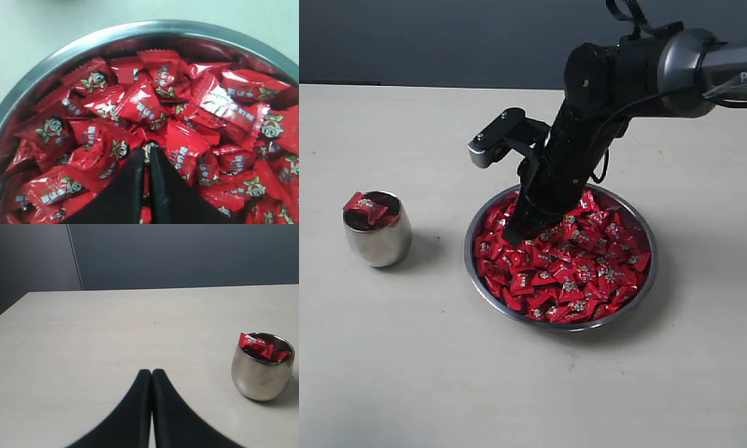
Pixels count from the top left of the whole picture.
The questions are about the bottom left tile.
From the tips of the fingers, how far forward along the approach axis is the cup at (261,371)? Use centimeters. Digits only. 16
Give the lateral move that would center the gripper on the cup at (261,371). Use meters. right 0.14
